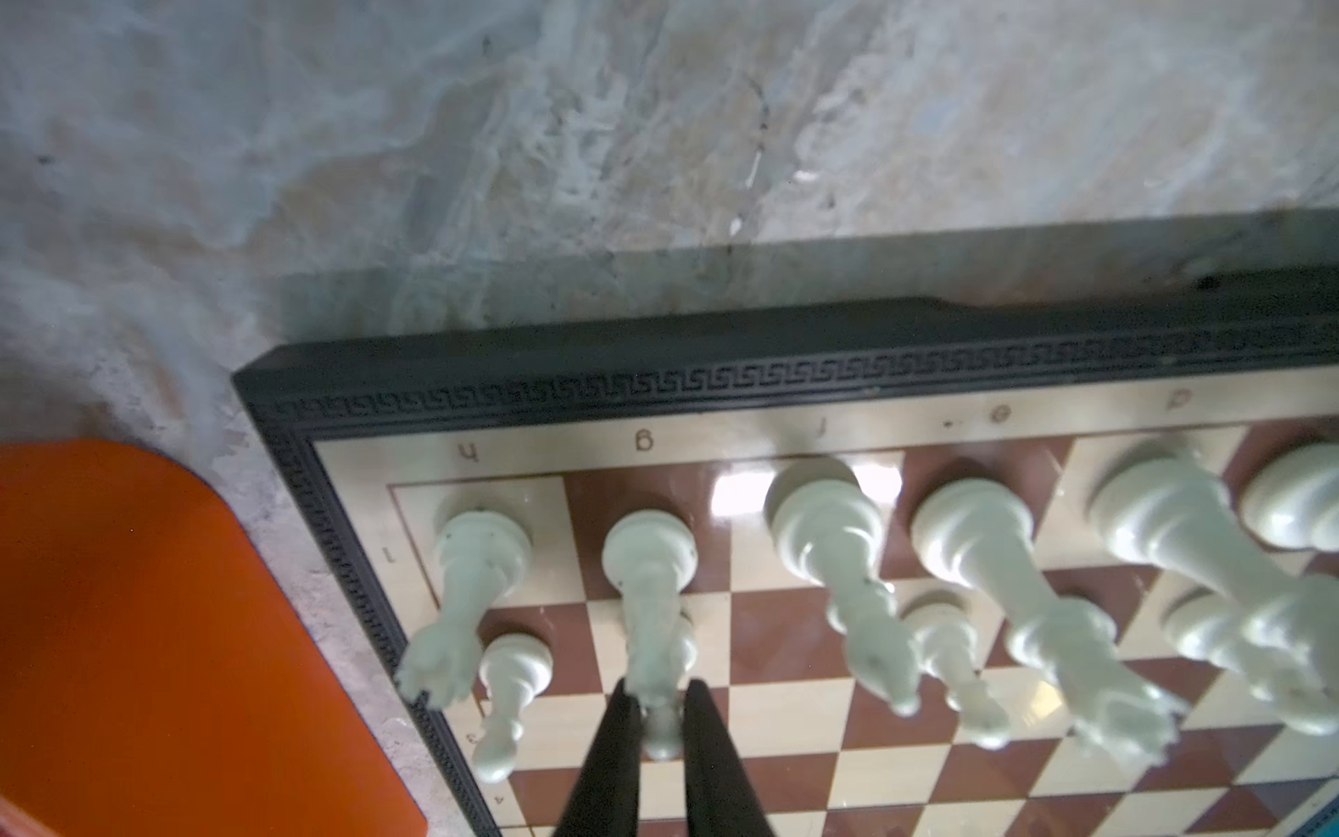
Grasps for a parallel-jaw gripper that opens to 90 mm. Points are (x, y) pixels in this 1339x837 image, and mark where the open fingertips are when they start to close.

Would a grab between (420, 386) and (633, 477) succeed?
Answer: No

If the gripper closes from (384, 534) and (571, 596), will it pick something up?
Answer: Yes

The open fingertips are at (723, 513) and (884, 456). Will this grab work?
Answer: No

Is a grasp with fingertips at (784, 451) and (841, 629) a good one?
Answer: Yes

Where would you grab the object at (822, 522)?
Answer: [[764, 574], [912, 520]]

